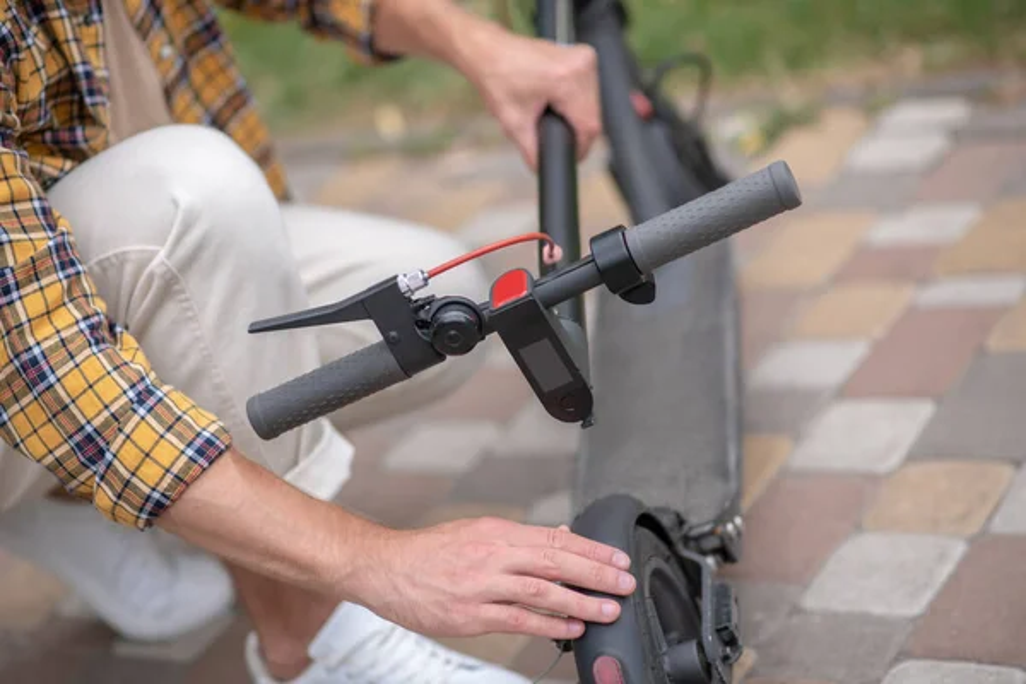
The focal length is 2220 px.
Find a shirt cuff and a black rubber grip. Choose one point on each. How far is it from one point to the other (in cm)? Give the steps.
Shirt cuff: pixel (159, 460), depth ≈ 165.6 cm
Black rubber grip: pixel (713, 216), depth ≈ 153.9 cm
Offset across the image ≈ 43.9 cm
Depth offset = 165.6 - 153.9 = 11.7 cm
Total distance = √(offset across the image² + depth offset²) = √(43.9² + 11.7²) = 45.4 cm
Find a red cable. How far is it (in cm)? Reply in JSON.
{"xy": [489, 250], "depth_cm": 162.6}
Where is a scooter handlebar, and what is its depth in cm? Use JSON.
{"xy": [642, 245], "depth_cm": 155.3}
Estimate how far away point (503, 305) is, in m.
1.56
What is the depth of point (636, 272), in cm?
156.2
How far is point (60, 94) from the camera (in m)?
1.89
